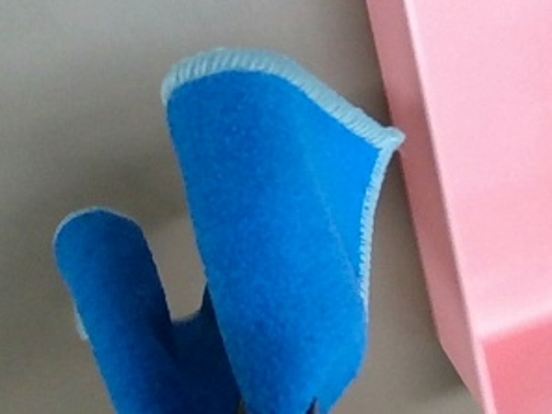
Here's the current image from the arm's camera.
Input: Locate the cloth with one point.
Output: (266,240)
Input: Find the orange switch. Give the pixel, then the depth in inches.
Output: No orange switch in this image.
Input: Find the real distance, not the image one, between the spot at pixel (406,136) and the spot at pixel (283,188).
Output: ~10.9 inches.
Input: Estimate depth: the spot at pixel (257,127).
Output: ~6.3 inches.
